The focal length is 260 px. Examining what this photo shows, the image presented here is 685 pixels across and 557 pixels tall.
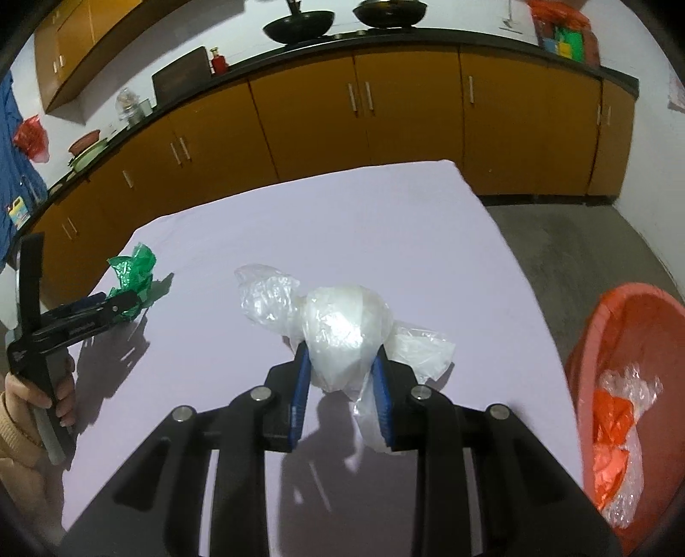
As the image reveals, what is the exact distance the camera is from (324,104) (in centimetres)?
78.7

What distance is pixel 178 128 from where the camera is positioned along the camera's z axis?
2.640ft

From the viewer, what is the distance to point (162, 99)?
1.042 m

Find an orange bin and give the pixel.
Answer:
(587, 343)

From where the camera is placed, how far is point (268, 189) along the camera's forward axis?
0.366 meters

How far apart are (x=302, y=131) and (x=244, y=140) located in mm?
235

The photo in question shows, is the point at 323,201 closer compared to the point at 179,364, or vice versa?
the point at 179,364

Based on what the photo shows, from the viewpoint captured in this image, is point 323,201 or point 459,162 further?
point 459,162

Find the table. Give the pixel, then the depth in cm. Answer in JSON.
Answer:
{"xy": [385, 223], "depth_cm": 24.0}

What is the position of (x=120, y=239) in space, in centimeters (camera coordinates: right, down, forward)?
(-137.0, -25.5, 119.4)

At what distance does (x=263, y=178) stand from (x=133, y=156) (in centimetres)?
71.0

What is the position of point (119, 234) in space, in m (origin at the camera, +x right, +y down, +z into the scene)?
(-1.374, -0.286, 1.177)

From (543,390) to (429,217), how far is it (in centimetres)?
17.7

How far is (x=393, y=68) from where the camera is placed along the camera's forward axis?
67.3 cm

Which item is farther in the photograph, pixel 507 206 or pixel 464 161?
pixel 507 206

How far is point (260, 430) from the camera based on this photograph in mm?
63

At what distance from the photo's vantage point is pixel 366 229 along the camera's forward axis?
242 millimetres

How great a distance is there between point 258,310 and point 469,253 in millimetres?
155

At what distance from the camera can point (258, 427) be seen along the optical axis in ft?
0.206
